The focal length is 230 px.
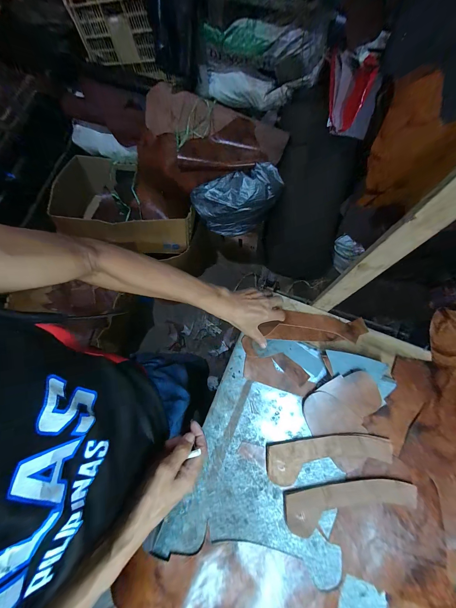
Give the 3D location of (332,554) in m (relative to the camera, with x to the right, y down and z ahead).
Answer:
(0.179, 0.431, 0.390)

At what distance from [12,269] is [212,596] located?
0.564 metres

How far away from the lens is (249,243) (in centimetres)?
139.9

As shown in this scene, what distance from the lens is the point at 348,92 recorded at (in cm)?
83.9

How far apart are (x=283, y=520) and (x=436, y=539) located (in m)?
0.251

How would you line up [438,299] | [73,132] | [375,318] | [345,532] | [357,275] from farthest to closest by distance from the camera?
1. [73,132]
2. [375,318]
3. [438,299]
4. [345,532]
5. [357,275]

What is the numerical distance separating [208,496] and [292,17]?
140.6 cm

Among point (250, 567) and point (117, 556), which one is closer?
point (117, 556)

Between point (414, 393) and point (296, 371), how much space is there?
0.765ft

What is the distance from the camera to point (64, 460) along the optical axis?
0.230m

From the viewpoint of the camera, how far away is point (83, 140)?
1214 mm

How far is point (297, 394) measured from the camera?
18.08 inches

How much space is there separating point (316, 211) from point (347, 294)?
91.7cm

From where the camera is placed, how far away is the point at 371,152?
813 millimetres

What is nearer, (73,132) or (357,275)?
(357,275)

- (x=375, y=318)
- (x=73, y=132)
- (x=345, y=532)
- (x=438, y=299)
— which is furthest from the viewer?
(x=73, y=132)

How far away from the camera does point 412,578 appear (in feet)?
1.226

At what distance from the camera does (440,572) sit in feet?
1.239

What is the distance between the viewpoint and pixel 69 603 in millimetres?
246

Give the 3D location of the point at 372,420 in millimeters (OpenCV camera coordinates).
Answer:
(283, 230, 446)

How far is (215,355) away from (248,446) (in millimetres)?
916

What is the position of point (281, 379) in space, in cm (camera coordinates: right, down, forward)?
(11.1, 15.6, 46.7)

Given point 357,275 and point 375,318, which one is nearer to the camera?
point 357,275
